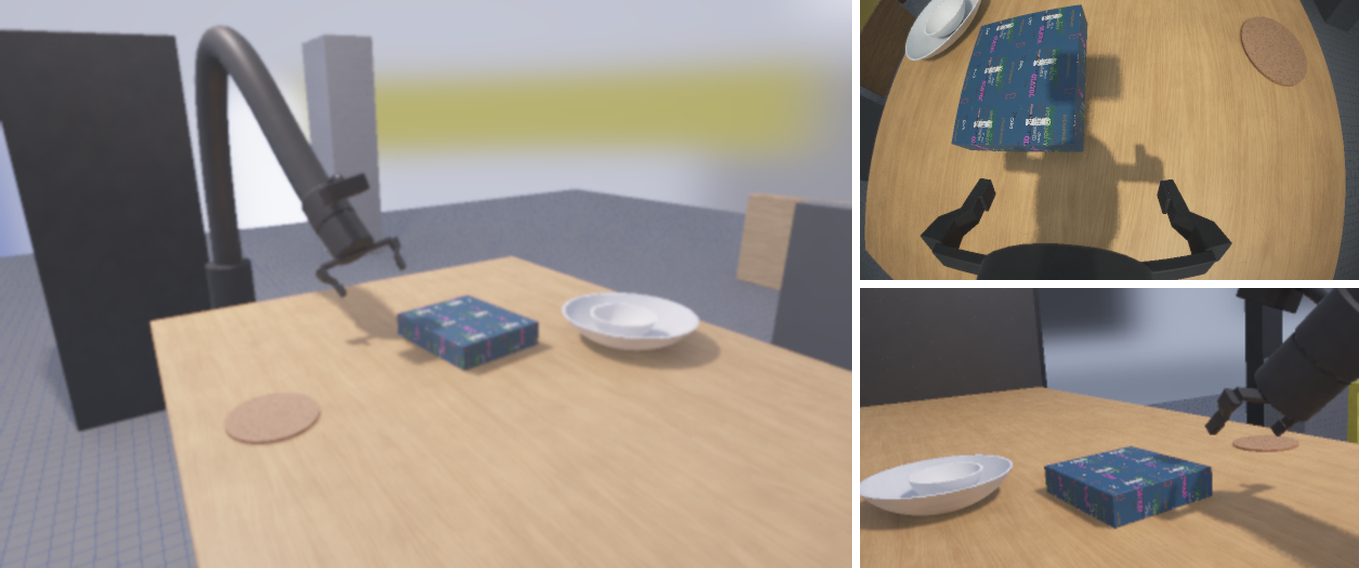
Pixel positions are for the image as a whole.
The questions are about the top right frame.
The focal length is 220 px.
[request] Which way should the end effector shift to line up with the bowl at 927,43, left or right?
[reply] Left
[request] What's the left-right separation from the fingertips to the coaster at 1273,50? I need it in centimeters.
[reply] 21.9 centimeters to the right
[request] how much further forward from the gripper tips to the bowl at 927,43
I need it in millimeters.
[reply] 243 millimeters
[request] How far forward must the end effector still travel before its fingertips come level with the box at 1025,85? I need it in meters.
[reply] 0.101 meters
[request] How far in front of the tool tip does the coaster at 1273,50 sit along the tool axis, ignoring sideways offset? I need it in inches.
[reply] 4.5 inches
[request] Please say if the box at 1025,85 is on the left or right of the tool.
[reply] Left
